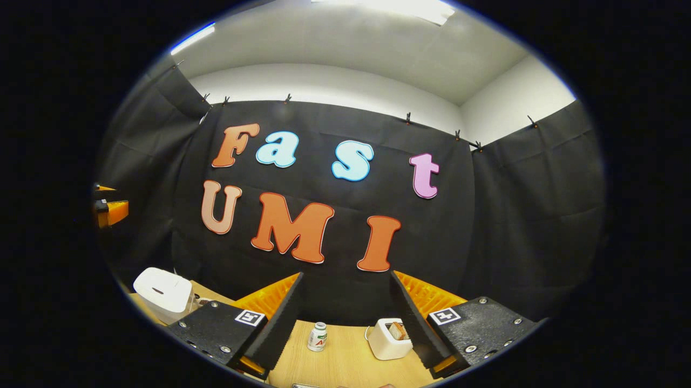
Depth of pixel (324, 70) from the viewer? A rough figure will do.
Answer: The camera is 1268 millimetres from pixel (324, 70).
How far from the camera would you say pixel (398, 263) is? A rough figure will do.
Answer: Close to 724 millimetres.
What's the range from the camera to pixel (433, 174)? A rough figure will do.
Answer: I'd estimate 854 millimetres.
